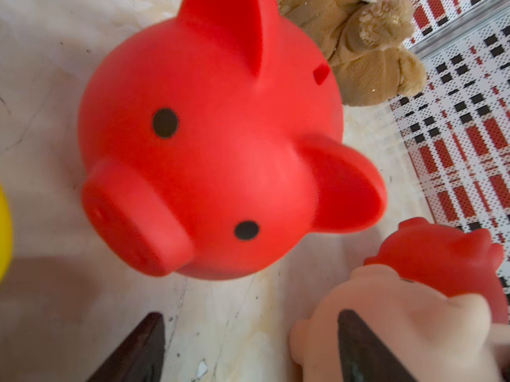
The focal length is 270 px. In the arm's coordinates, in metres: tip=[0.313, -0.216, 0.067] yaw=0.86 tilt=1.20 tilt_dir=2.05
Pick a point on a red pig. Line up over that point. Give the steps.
Red pig: at (215, 122)
Spot straight below the gripper: (169, 335)
Gap right in the picture ≈ -0.042 m (as if seen from straight overhead; perspective puts the point's pixel right of the landing spot)
Gap up in the picture ≈ 0.041 m
Picture right, in the arm's axes = (cos(yaw), sin(yaw)) = (cos(0.86), sin(0.86)) = (0.652, 0.758)
Picture up, in the arm's axes = (-sin(yaw), cos(yaw)) = (-0.758, 0.652)
Move = gap right × picture right + gap up × picture up = -0.042 × (0.652, 0.758) + 0.041 × (-0.758, 0.652) = (-0.058, -0.005) m
Goal = tip + move = (0.313, -0.216) + (-0.058, -0.005) = (0.255, -0.221) m
Length of the move = √((-0.058)² + (-0.005)²) = 0.058 m
Lined up to begin with (within 0.02 m)? 0.058 ≥ 0.02, so no
